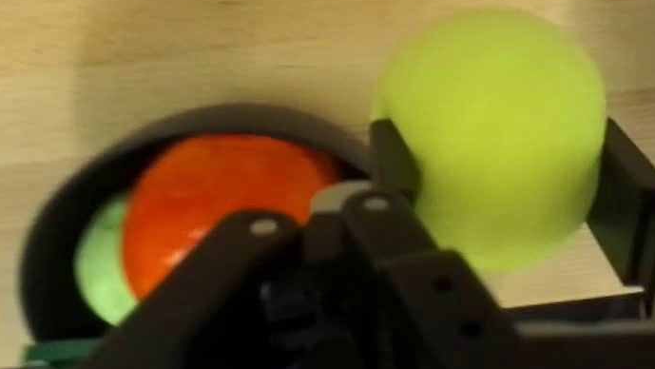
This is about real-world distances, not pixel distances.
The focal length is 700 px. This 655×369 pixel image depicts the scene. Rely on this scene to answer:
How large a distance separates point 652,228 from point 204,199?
17.4cm

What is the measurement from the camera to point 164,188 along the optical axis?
270 millimetres

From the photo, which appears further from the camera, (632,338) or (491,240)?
(491,240)

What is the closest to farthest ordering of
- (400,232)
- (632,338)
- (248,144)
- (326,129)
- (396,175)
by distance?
(632,338) < (400,232) < (396,175) < (248,144) < (326,129)

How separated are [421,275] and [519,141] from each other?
54 mm

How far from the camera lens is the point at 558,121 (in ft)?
0.455

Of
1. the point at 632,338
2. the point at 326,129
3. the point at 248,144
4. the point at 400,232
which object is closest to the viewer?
the point at 632,338

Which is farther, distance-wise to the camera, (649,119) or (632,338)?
(649,119)

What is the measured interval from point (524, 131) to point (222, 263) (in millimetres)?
66

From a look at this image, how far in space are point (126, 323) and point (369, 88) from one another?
0.724ft

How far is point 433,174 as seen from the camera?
14.5 cm

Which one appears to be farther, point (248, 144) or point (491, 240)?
point (248, 144)

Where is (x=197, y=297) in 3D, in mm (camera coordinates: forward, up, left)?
(104, -16, 19)

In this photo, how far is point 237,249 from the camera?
0.375 ft

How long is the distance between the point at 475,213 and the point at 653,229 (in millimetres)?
35

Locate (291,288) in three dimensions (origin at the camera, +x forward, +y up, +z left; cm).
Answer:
(11.7, -1.7, 0.6)

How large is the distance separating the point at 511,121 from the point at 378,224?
0.041 m

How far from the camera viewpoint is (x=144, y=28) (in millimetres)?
295

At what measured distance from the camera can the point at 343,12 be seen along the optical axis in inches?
11.32

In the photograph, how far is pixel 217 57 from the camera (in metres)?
0.301

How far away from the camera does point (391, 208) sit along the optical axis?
0.401 feet

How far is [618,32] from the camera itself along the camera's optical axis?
28.6cm

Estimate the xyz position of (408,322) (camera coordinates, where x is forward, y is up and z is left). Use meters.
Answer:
(0.088, -0.017, -0.010)
